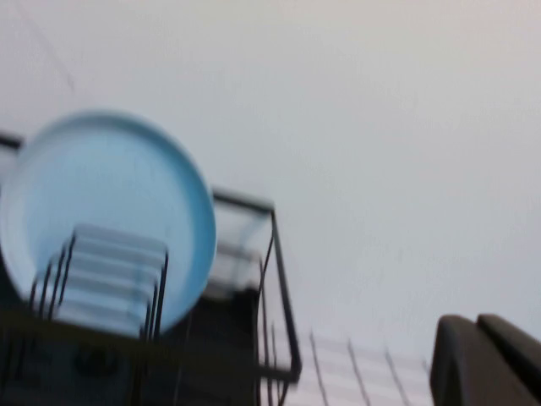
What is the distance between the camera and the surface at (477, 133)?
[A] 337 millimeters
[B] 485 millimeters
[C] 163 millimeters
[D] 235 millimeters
B
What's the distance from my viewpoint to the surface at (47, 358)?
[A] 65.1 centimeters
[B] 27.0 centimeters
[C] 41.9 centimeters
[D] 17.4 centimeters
C
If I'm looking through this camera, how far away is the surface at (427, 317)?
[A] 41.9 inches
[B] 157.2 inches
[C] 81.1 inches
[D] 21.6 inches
D
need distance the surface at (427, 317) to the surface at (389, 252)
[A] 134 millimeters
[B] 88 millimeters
B
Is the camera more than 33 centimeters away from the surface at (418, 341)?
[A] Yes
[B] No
A
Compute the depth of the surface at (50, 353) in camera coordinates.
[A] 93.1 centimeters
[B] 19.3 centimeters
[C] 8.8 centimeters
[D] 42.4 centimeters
D
